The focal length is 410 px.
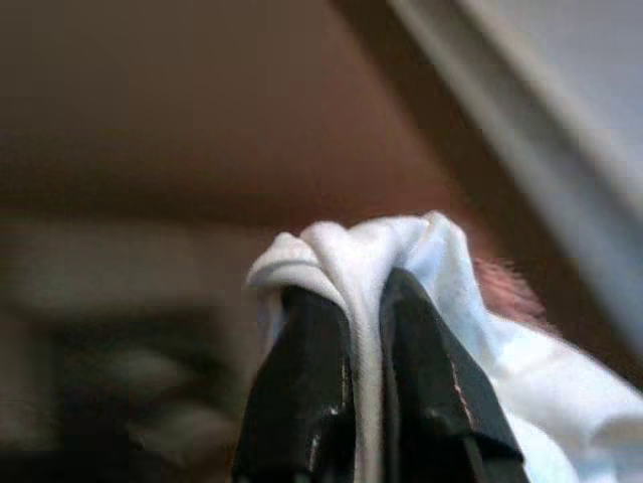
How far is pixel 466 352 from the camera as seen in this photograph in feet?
0.23

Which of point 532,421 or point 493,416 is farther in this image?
point 532,421

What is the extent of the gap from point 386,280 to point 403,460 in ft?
0.11

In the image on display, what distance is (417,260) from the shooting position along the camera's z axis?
0.10 meters

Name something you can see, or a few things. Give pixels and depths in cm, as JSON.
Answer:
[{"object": "white garment", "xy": [352, 252], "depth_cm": 8.5}]

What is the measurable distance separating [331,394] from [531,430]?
0.217ft

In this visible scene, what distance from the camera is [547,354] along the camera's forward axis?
11.6cm

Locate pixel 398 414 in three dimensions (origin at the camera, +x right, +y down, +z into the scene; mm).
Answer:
(11, 27, 64)

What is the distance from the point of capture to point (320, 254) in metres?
0.08

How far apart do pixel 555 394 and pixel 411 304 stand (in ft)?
0.20

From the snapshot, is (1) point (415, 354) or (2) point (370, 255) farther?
(2) point (370, 255)

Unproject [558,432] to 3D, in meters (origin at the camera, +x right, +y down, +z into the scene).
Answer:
(0.057, 0.047, 0.100)

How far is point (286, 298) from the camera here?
0.263 feet

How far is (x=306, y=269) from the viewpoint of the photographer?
0.268 ft

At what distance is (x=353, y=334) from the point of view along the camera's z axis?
0.07 meters

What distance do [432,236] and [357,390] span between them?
0.05m

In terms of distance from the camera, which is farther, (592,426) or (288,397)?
(592,426)

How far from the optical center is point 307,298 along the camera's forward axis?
76mm
